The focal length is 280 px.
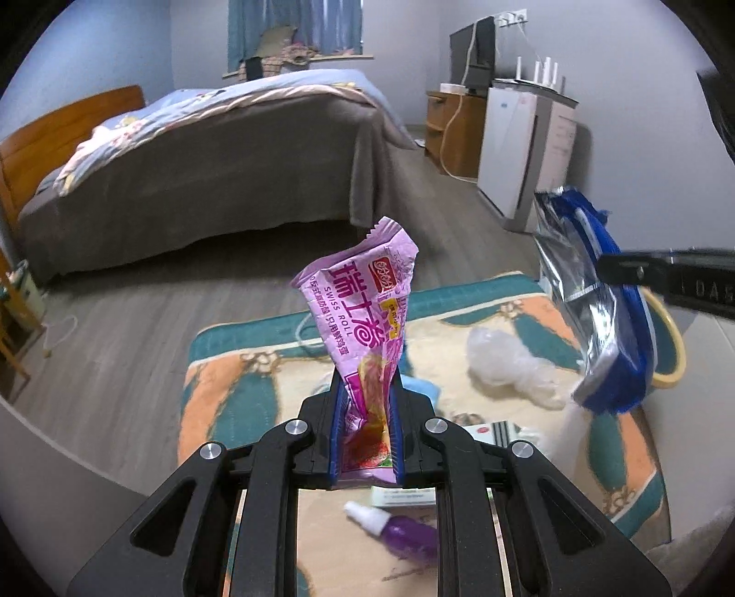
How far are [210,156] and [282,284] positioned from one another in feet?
1.376

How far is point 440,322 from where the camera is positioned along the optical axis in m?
0.341

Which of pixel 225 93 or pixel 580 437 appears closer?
pixel 580 437

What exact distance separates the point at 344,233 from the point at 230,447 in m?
0.819

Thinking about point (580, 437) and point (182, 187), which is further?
point (182, 187)

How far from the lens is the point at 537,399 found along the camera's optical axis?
26.2 cm

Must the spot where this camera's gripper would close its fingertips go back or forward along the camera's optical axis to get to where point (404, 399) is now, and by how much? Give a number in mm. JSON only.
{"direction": "back", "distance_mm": 41}

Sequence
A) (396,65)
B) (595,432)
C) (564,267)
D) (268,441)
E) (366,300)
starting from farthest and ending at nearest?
(396,65), (595,432), (564,267), (366,300), (268,441)

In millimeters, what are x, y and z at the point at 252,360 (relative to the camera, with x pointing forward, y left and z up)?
(299, 131, -65)

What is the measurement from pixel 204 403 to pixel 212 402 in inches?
0.42

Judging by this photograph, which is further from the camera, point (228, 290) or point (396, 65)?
point (396, 65)

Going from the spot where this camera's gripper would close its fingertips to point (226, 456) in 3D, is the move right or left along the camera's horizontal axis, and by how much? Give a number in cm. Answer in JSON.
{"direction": "left", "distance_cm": 3.8}

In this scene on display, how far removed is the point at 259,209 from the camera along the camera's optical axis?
2.278ft

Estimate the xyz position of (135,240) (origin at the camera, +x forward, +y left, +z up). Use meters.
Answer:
(0.716, 0.807, 0.218)

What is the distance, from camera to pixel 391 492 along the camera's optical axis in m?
0.192

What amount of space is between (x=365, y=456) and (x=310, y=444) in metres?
0.026

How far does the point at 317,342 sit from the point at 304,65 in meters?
3.135

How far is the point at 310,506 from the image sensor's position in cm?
19.5

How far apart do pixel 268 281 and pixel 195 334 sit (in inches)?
10.14

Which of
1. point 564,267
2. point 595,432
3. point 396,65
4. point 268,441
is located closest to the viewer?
point 268,441

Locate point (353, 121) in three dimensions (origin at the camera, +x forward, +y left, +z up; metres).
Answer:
(0.554, 0.034, 0.416)

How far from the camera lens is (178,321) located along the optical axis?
653 mm

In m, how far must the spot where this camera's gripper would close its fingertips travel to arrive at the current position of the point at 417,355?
0.193

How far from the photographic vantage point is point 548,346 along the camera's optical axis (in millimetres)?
308

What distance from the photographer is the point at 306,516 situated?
0.616 feet

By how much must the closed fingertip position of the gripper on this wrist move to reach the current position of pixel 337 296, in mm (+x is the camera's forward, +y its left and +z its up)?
(-10, 13, 38)

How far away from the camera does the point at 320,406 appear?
88 mm
